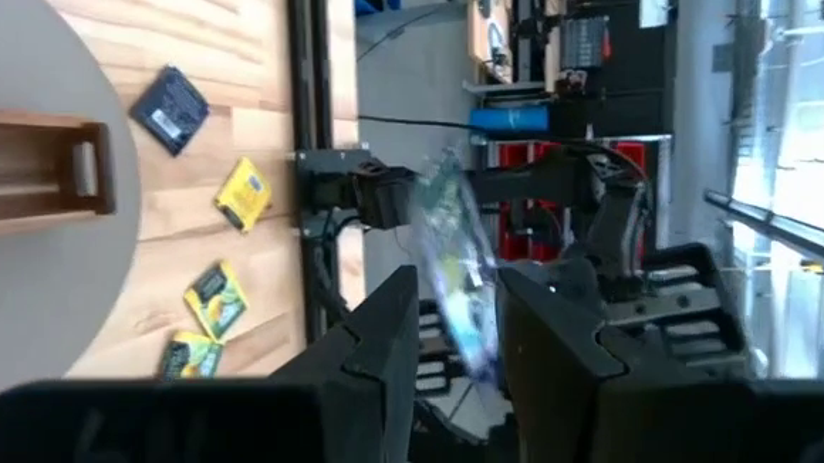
Along the approach direction, how far must the gripper still advance to reach the shiny tea packet at (x=455, y=259)? A rough figure will do.
Close to 2 cm.
